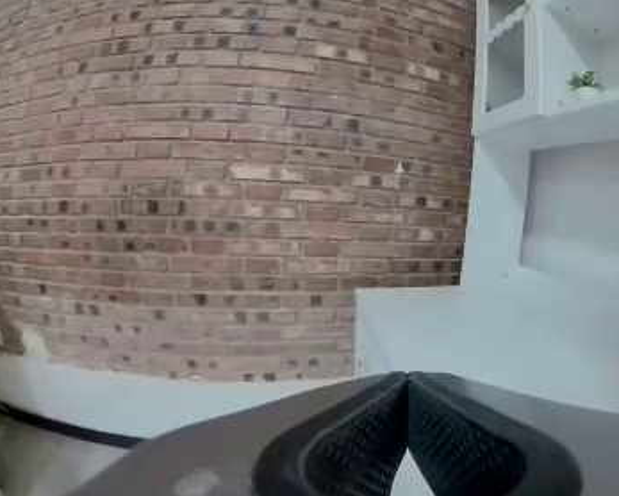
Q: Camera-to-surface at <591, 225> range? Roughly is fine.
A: 0.48m
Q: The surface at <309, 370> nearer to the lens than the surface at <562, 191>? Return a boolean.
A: False
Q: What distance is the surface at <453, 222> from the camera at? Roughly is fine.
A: 0.86m
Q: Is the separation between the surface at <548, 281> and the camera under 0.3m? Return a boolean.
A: False
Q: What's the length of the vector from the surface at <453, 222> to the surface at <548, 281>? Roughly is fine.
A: 0.39m
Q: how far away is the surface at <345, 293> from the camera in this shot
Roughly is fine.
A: 0.91m
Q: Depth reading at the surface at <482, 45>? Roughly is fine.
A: 0.59m
